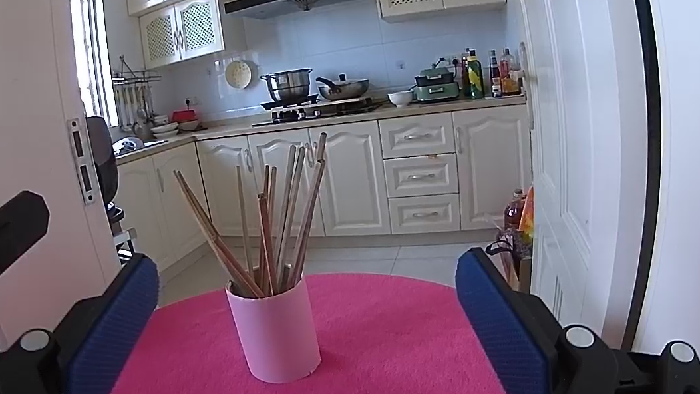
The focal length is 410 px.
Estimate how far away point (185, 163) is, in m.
2.515
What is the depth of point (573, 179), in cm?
62.3
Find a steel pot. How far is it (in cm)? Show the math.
Pixel: (329, 90)
Endpoints: (318, 90), (368, 83)
Size in the image = sqrt((368 - 318)^2 + (90 - 83)^2) = 50 px
True size: about 31.2 cm
Distance = focal length * true size / size in the image = 410 * 31.2 / 50 = 255.8 cm
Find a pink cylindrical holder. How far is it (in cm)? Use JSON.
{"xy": [277, 334], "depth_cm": 36.2}
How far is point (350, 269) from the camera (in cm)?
211.6
